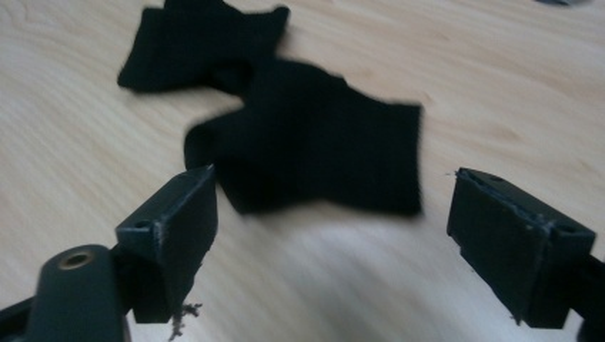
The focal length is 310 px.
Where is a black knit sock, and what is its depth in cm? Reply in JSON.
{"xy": [316, 143], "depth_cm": 16.0}
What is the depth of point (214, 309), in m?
0.130
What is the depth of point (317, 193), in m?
0.154
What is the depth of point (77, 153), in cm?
18.4
